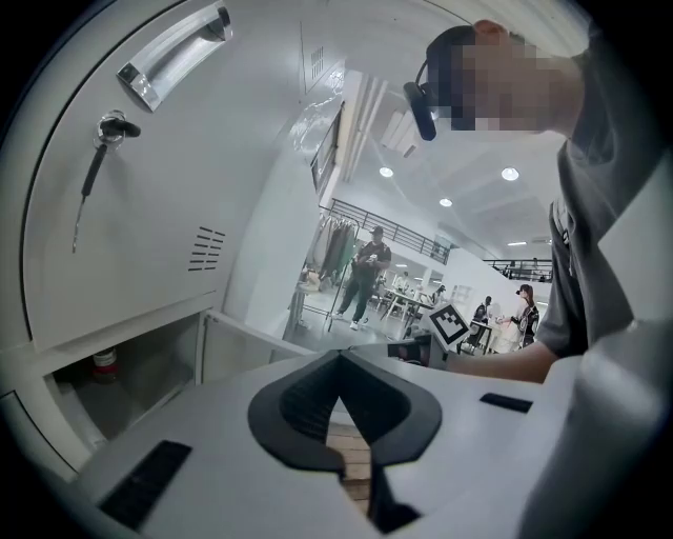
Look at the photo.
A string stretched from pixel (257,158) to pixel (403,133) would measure 196 in.
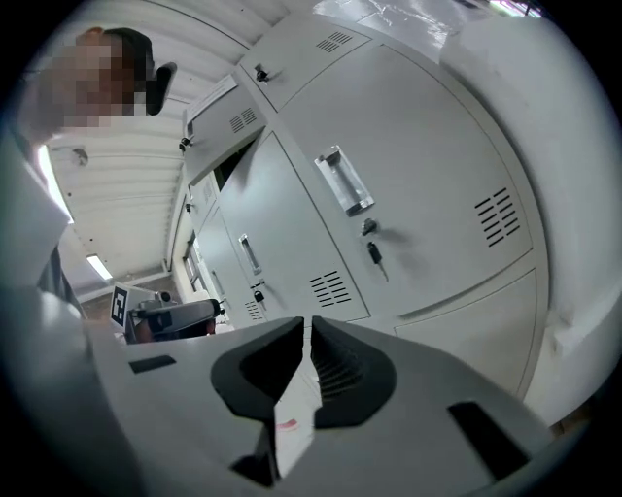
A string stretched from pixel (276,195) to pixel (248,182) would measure 4 in.
